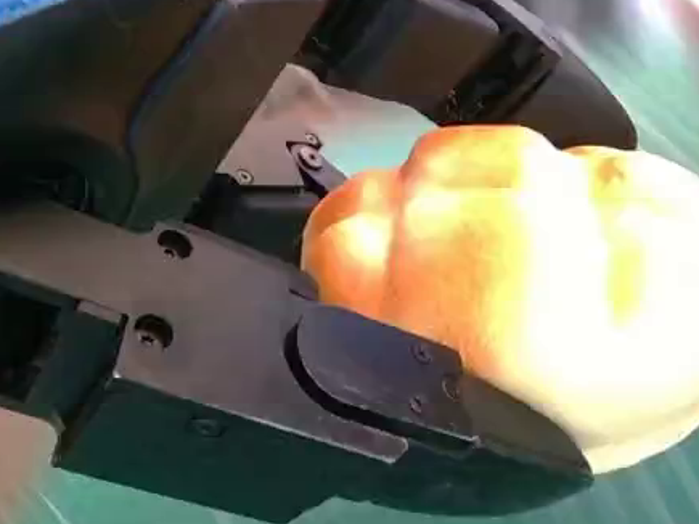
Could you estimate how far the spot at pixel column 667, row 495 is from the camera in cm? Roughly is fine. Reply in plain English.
Looks like 17 centimetres.
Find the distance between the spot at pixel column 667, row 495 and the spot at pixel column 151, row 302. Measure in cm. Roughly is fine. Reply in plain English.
That's roughly 15 centimetres.
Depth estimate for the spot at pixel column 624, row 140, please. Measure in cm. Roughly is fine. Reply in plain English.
That's 13 centimetres.
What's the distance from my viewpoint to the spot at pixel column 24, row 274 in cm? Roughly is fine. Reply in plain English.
6 centimetres from the camera.
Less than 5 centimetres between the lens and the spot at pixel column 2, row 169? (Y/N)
N
